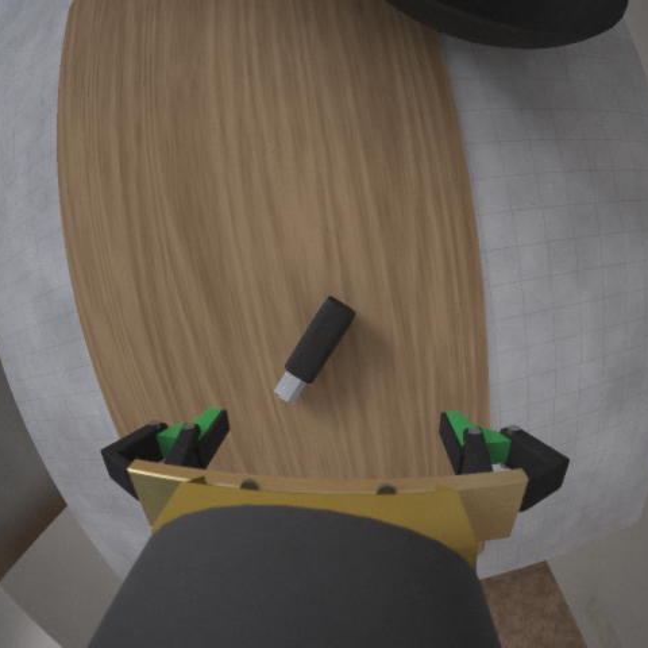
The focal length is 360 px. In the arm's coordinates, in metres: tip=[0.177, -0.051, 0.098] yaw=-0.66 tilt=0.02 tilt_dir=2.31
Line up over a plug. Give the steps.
Plug: at (315, 347)
Going straight down, the gripper lands at: (339, 377)
Error right in the picture ≈ -0.011 m
Error up in the picture ≈ 0.021 m
Picture right, in the arm's axes = (cos(yaw), sin(yaw)) = (cos(-0.66), sin(-0.66)) = (0.790, -0.613)
Picture up, in the arm's axes = (-sin(yaw), cos(yaw)) = (0.613, 0.790)
Move = error right · picture right + error up · picture up = -0.011 · (0.790, -0.613) + 0.021 · (0.613, 0.790) = (0.004, 0.023) m
Goal = tip + move = (0.177, -0.051) + (0.004, 0.023) = (0.181, -0.028) m
Length of the move = √(0.004² + 0.023²) = 0.023 m
Lined up to begin with (within 0.02 m)? 0.023 ≥ 0.02, so no
